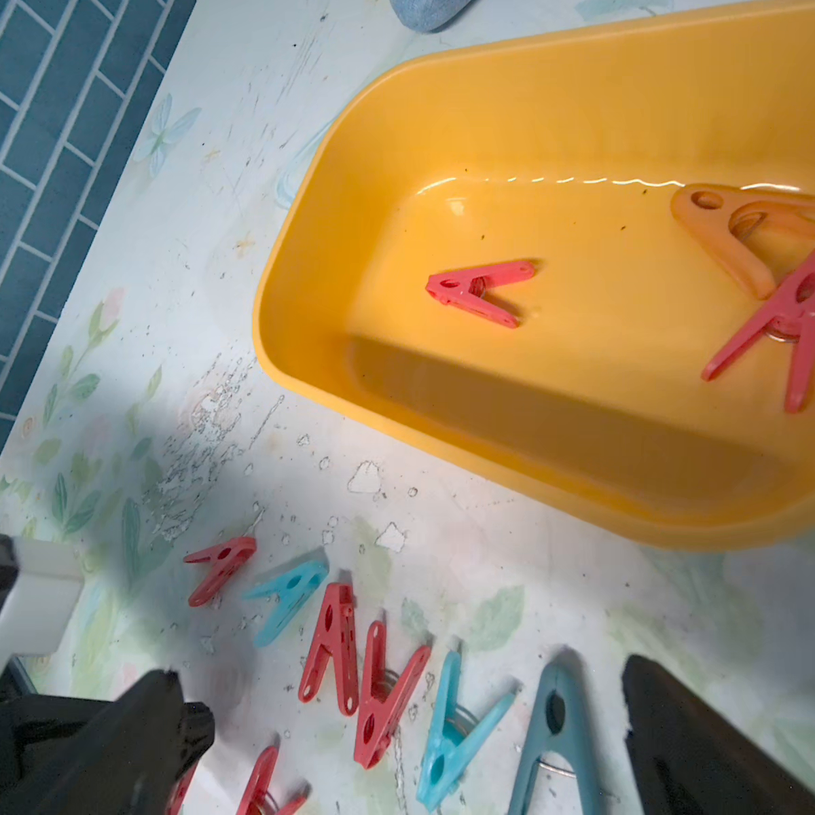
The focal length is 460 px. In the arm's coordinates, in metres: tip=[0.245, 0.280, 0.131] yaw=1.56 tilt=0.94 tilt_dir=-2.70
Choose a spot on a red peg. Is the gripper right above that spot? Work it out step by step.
Red peg: at (335, 623)
Going straight down, the gripper lands at: (537, 644)
Offset right in the picture ≈ -0.096 m
Offset up in the picture ≈ 0.005 m
Picture right, in the arm's axes = (cos(yaw), sin(yaw)) = (cos(1.56), sin(1.56)) = (0.011, 1.000)
Picture up, in the arm's axes = (-sin(yaw), cos(yaw)) = (-1.000, 0.011)
Move = offset right × picture right + offset up × picture up = -0.096 × (0.011, 1.000) + 0.005 × (-1.000, 0.011) = (-0.006, -0.096) m
Target = tip + move = (0.245, 0.280) + (-0.006, -0.096) = (0.239, 0.184) m
Length of the move = √((-0.006)² + (-0.096)²) = 0.096 m
Lined up (within 0.02 m)? 0.096 ≥ 0.02, so no
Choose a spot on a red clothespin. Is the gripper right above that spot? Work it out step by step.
Red clothespin: at (792, 315)
Going straight down, the gripper lands at: (537, 644)
Offset right in the picture ≈ 0.105 m
Offset up in the picture ≈ 0.107 m
Picture right, in the arm's axes = (cos(yaw), sin(yaw)) = (cos(1.56), sin(1.56)) = (0.011, 1.000)
Picture up, in the arm's axes = (-sin(yaw), cos(yaw)) = (-1.000, 0.011)
Move = offset right × picture right + offset up × picture up = 0.105 × (0.011, 1.000) + 0.107 × (-1.000, 0.011) = (-0.106, 0.106) m
Target = tip + move = (0.245, 0.280) + (-0.106, 0.106) = (0.139, 0.386) m
Length of the move = √((-0.106)² + 0.106²) = 0.150 m
Lined up (within 0.02 m)? 0.150 ≥ 0.02, so no
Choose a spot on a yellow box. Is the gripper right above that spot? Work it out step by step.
Yellow box: at (526, 148)
Going straight down, the gripper lands at: (537, 644)
Offset right in the picture ≈ 0.023 m, ignoring height (the point only appears left of the landing spot because of the viewpoint)
Offset up in the picture ≈ 0.220 m
Picture right, in the arm's axes = (cos(yaw), sin(yaw)) = (cos(1.56), sin(1.56)) = (0.011, 1.000)
Picture up, in the arm's axes = (-sin(yaw), cos(yaw)) = (-1.000, 0.011)
Move = offset right × picture right + offset up × picture up = 0.023 × (0.011, 1.000) + 0.220 × (-1.000, 0.011) = (-0.220, 0.025) m
Target = tip + move = (0.245, 0.280) + (-0.220, 0.025) = (0.025, 0.305) m
Length of the move = √((-0.220)² + 0.025²) = 0.221 m
Lined up (within 0.02 m)? 0.221 ≥ 0.02, so no
